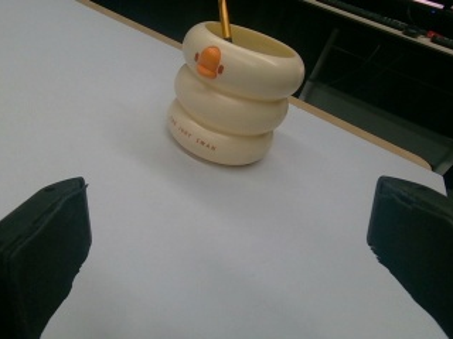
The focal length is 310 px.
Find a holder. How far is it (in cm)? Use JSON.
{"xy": [234, 96], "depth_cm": 23.4}
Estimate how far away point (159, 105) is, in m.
0.338
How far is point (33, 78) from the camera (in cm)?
31.1
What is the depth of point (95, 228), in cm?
18.7
